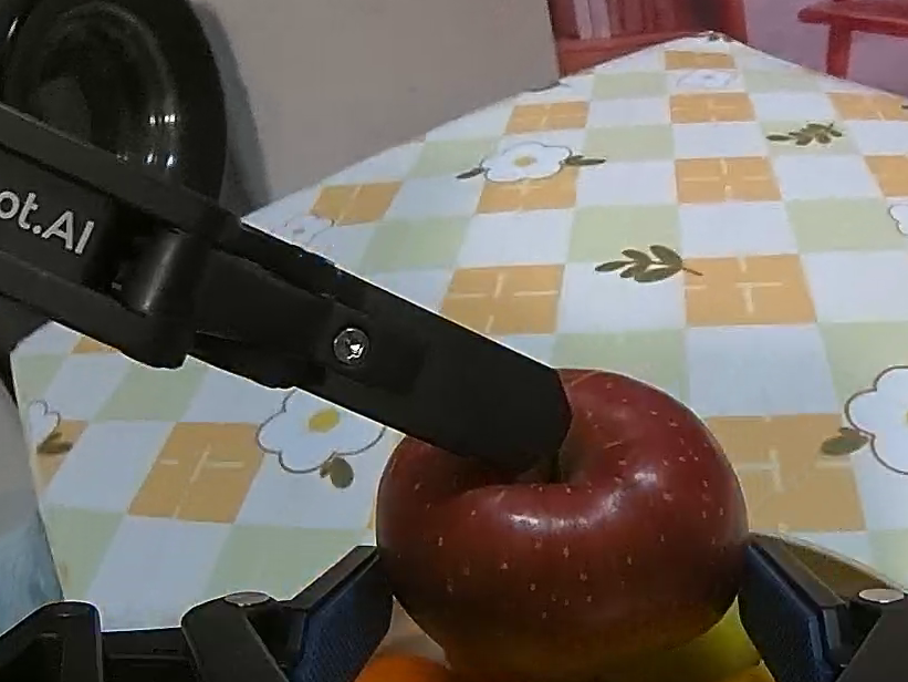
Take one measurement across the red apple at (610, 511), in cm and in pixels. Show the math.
Real size: about 6.0 cm
Endpoints: (401, 604), (727, 460)
Apparent size = sqrt((727 - 401)^2 + (604 - 460)^2) = 356 px
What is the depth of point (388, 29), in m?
1.20
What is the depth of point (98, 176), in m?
0.08
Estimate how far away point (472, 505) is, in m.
0.13
